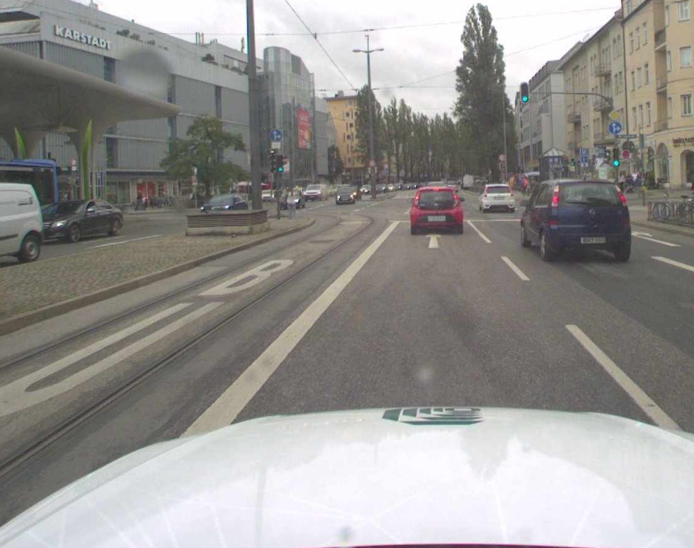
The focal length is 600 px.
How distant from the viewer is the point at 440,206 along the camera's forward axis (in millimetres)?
17305

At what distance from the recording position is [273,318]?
7186mm

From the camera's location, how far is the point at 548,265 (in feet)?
35.0

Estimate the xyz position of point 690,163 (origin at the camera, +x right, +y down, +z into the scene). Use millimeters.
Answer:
(30901, -9551, 49507)

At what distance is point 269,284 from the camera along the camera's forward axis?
9.49 m

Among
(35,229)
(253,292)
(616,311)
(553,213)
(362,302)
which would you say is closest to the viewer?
(616,311)

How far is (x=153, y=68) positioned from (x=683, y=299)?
81.7m

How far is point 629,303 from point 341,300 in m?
3.67

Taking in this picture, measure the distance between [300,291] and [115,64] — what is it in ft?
242

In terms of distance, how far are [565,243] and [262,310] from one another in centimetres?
575

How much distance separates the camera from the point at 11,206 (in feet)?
45.4

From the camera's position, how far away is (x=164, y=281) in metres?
10.6

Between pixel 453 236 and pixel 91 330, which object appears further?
pixel 453 236

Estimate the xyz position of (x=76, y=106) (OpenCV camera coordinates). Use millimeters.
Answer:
(-14021, -8833, 32755)

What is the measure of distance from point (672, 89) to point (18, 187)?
47.3 m

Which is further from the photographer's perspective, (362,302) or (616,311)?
(362,302)

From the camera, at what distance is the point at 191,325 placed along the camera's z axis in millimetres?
7034

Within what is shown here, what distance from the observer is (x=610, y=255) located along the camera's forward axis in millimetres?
11832

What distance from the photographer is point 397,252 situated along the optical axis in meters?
13.4

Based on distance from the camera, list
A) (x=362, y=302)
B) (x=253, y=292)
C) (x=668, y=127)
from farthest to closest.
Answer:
(x=668, y=127)
(x=253, y=292)
(x=362, y=302)

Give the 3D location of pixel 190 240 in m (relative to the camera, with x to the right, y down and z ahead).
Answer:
(-4.18, -0.99, 17.24)

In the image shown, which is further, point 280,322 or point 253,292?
point 253,292

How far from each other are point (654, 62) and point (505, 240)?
4486 centimetres
